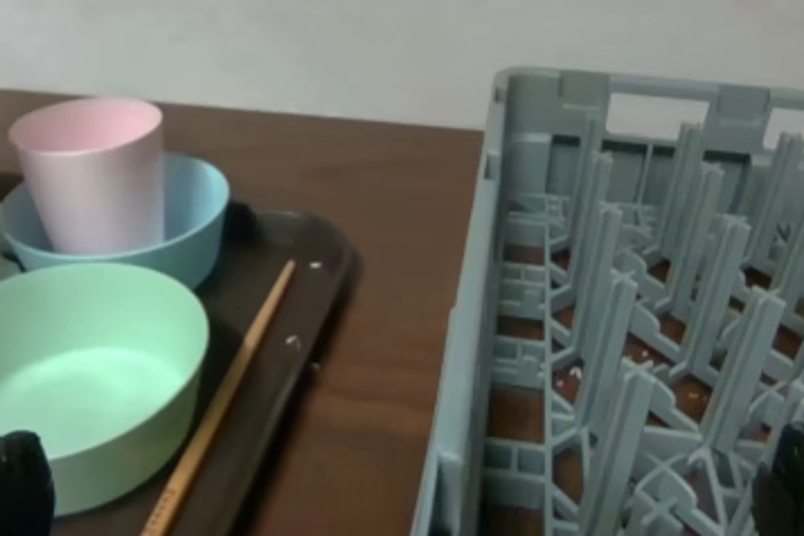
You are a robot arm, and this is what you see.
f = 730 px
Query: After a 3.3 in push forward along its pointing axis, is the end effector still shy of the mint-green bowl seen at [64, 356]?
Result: yes
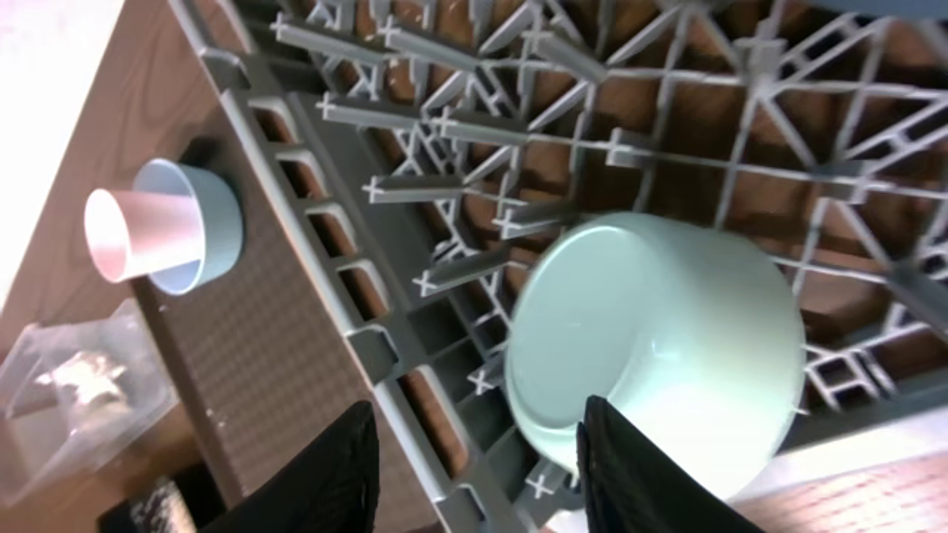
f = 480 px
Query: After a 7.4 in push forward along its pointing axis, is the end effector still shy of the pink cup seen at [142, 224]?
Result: yes
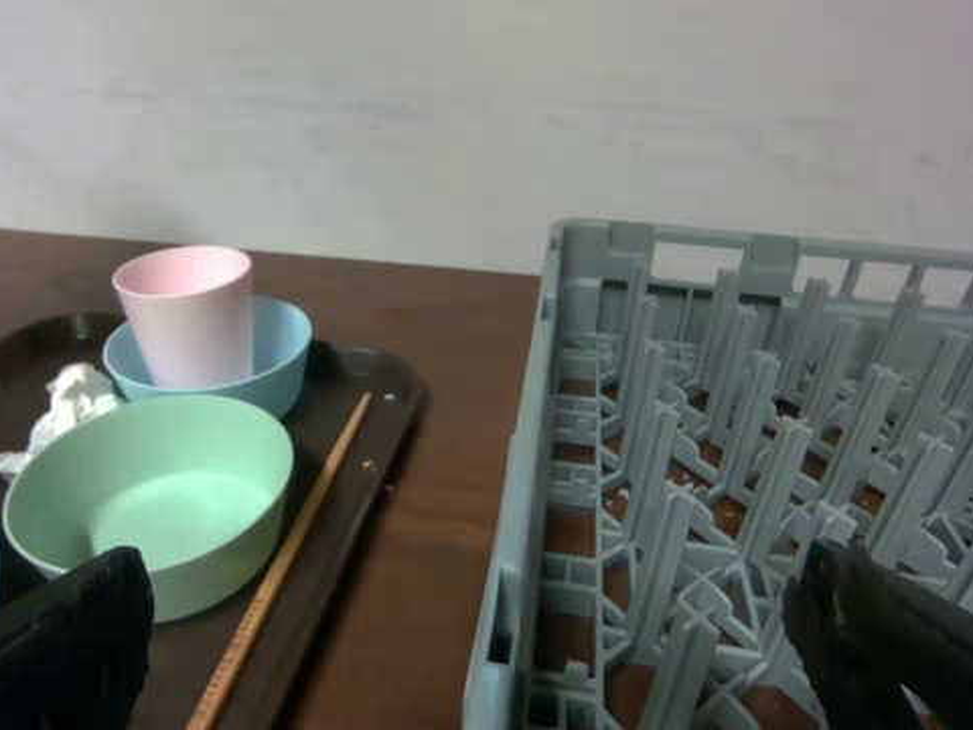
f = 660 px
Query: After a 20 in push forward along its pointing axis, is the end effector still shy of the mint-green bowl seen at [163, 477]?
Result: no
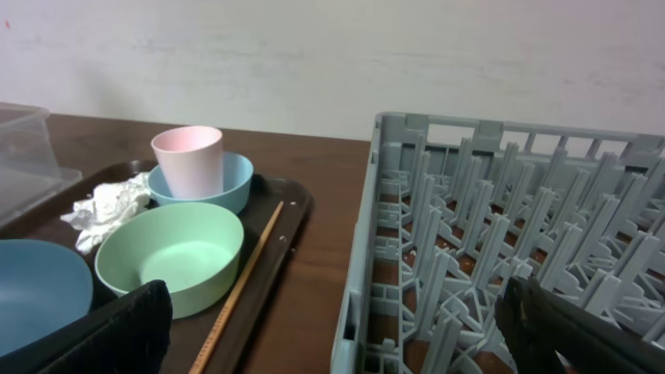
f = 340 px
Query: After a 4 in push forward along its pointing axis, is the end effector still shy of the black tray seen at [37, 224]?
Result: yes
